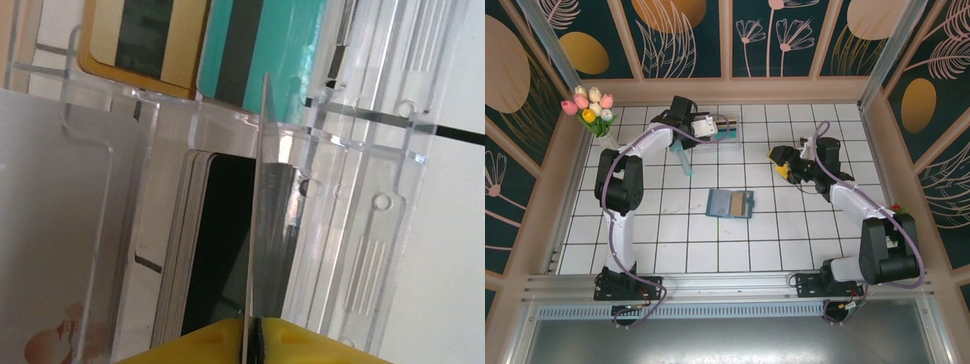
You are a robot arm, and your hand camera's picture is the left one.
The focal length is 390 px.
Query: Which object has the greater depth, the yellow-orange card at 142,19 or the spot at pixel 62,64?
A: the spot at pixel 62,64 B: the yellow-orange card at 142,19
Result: A
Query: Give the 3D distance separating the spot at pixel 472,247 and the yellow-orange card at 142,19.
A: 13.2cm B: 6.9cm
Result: A
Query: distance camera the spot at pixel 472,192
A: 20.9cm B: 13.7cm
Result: B
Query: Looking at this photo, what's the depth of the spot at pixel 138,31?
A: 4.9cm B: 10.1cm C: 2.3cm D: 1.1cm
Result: B
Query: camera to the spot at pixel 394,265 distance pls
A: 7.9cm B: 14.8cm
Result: B
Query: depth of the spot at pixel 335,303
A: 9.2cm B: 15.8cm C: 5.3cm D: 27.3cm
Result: B
